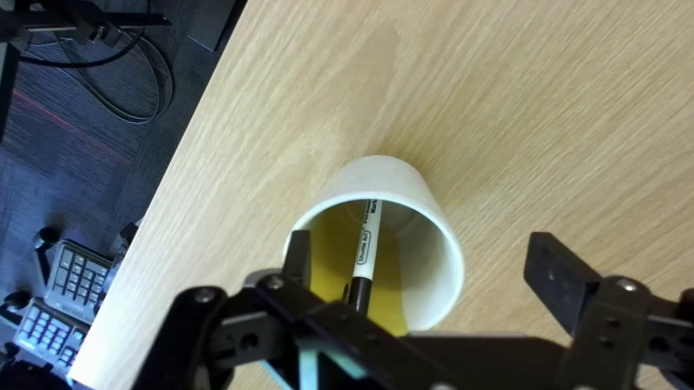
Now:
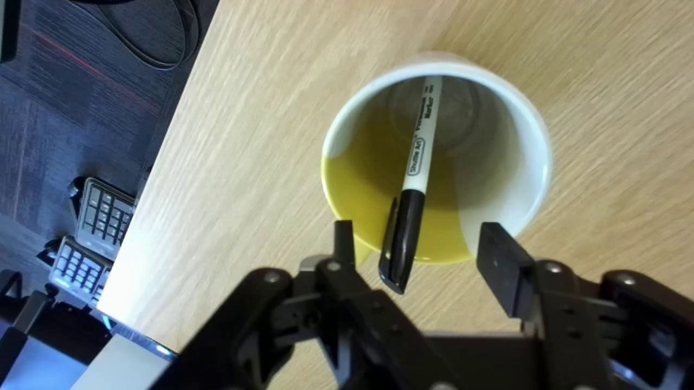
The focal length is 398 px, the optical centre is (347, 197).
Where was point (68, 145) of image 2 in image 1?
[35, 196]
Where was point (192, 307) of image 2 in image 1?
hidden
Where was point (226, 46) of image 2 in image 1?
[202, 145]
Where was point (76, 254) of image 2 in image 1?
[44, 316]
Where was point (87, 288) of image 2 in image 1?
[53, 349]
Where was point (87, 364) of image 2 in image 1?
out of view
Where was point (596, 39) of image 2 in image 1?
[506, 146]
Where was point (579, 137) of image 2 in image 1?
[501, 219]
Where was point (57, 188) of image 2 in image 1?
[21, 240]
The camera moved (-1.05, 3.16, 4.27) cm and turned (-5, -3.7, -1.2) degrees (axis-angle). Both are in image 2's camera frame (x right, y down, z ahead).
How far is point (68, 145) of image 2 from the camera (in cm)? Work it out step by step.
Match in image 1: (35, 196)
Lens distortion: small
Corrected for the turn = (35, 196) rotated by (5, 3.7, 1.2) degrees = (74, 156)
Shift in y = 156 - 145 = 11 px
Pixels from centre = 156 - 197 = -41 px
Depth = (focal length * move down - pixels from centre * move ahead) / shift = (398 * 3.16 - (-41) * 4.27) / 11 = (1257.68 - (-175.07)) / 11 = 1432.75 / 11 = 130.2 cm
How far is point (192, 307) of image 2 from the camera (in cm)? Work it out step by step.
Match in image 1: hidden, so can't triangulate
Depth by eye: about 41.5 cm
